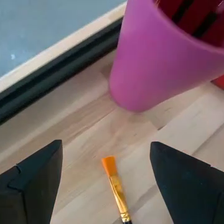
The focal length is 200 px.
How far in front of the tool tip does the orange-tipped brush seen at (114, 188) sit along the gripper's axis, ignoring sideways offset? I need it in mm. 51mm
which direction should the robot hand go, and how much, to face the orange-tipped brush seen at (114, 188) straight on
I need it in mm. 13mm right, then 70mm down
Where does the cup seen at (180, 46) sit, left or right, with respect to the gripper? Right
